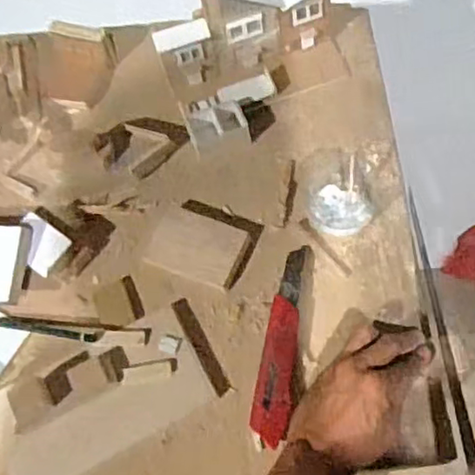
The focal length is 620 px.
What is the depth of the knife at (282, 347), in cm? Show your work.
Opposite edges: (305, 245), (264, 448)
True span across the view ≈ 18.9 cm
Apparent span = √((305 - 264)² + (448 - 245)²) = 207 px
Distance = focal length · true span / apparent span = 620 · 18.9 / 207 = 56.6 cm
